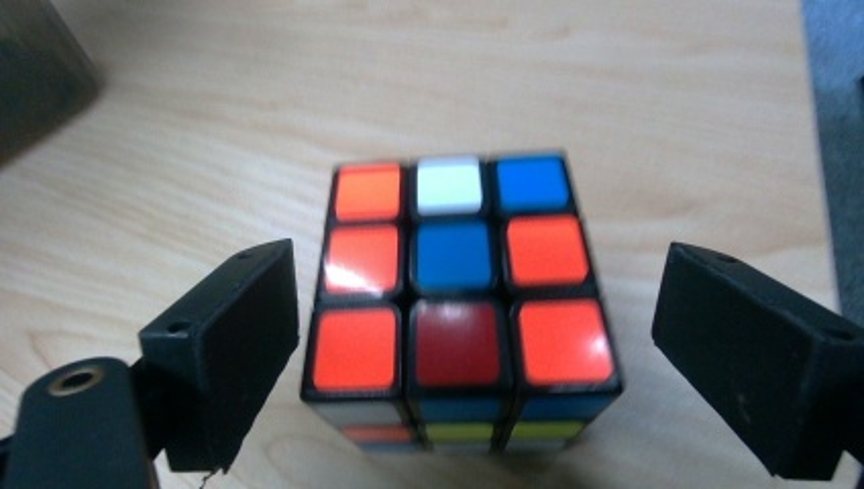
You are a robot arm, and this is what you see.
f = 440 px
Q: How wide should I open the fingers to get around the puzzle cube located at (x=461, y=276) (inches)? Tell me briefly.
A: Close to 2.1 in.
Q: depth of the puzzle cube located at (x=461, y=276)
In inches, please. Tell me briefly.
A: Estimated at 3.4 in.
